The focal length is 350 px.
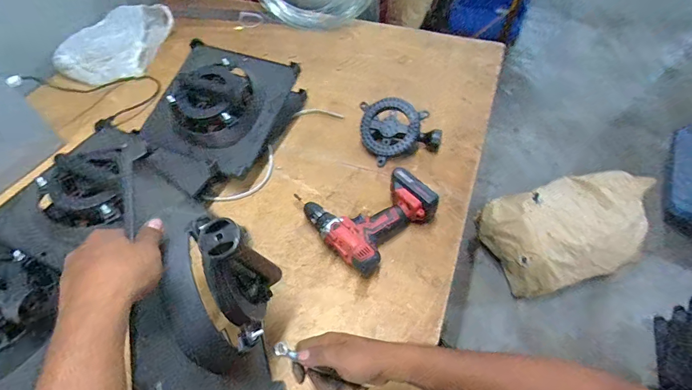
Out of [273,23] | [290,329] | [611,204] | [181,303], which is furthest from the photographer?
[611,204]

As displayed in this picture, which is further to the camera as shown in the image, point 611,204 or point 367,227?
point 611,204

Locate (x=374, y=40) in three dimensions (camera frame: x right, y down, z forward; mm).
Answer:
(89, -479, 1096)

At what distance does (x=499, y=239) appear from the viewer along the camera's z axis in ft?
4.547

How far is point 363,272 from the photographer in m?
0.630

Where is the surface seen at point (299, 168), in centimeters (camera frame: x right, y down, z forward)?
(-10.6, -5.9, 79.9)

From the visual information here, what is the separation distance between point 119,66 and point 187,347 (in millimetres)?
976

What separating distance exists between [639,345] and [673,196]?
25.42 inches

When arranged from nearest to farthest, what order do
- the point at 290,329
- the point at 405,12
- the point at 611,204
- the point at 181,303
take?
the point at 181,303 < the point at 290,329 < the point at 611,204 < the point at 405,12

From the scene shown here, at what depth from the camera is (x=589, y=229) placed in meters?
1.392

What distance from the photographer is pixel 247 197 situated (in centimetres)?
76.4

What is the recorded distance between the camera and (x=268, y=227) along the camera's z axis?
721mm

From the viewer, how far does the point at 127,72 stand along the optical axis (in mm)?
1011

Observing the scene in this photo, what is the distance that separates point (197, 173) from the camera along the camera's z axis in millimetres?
712

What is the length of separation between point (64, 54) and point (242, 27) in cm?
52.2

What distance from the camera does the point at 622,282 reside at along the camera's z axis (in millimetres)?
1343

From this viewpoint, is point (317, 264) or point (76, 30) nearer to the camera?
point (317, 264)

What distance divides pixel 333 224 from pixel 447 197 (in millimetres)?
251

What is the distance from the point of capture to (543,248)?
52.78 inches

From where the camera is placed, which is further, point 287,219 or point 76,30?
point 76,30

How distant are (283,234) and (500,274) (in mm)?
1128

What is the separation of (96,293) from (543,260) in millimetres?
1418

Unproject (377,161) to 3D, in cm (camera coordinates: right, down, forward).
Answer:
(7.1, -7.5, 79.7)
